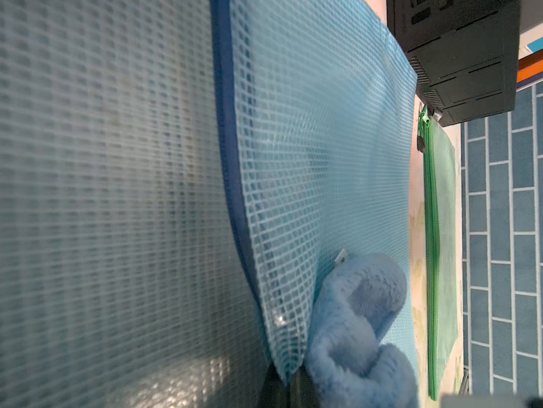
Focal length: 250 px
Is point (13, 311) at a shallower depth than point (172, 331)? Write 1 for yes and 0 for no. 1
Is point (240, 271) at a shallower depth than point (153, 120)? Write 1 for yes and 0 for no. 0
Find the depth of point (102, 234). Close to 62 millimeters.
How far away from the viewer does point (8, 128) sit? 54 millimeters from the camera.
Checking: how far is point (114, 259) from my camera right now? It's 64 millimeters away.
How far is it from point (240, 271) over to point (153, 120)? Close to 53 millimeters.
